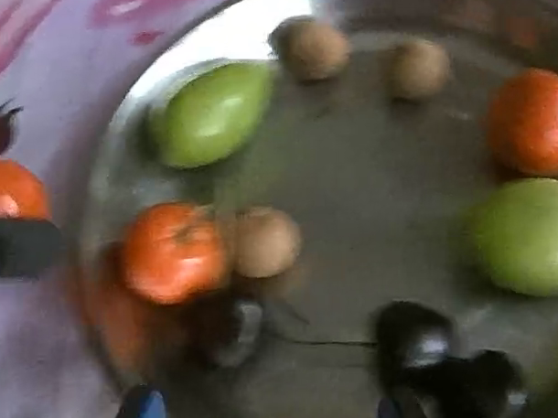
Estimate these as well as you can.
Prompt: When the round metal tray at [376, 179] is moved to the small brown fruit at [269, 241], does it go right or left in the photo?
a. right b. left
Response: b

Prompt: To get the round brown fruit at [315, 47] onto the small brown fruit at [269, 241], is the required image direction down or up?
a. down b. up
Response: a

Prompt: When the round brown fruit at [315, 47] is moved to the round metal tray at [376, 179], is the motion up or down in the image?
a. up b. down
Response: b

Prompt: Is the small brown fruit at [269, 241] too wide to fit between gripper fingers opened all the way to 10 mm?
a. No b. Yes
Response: b

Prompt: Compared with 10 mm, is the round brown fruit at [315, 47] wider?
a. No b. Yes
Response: b

